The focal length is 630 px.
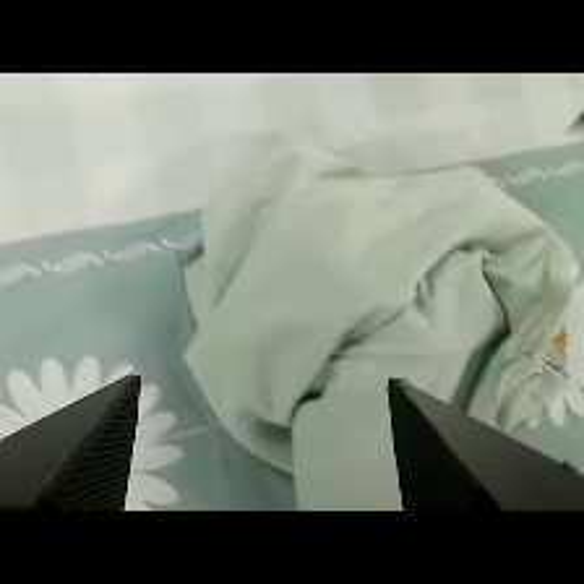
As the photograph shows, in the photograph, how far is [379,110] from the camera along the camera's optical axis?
420mm

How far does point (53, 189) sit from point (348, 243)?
0.598ft

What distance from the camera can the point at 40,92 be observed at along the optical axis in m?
0.367

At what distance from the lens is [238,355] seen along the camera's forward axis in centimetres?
37.6

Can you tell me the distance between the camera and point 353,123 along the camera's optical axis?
16.32 inches

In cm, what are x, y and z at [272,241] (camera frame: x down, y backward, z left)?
(-3.8, -39.1, 0.0)

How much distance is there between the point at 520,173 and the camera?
442 mm

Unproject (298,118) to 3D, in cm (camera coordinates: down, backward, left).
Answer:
(-11.9, -40.5, -1.7)

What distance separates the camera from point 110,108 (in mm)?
377

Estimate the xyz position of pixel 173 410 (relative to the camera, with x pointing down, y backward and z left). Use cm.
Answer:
(6.3, -36.2, 5.7)

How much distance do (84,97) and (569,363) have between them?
363 mm

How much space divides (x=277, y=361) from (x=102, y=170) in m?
0.154

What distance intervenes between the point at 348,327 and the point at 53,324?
0.175 metres

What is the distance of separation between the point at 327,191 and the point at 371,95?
7.6 centimetres

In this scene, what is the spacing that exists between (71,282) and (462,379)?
0.834ft

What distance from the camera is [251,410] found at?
0.373 meters

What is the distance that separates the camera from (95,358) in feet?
1.165

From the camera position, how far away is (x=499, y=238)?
0.429 m
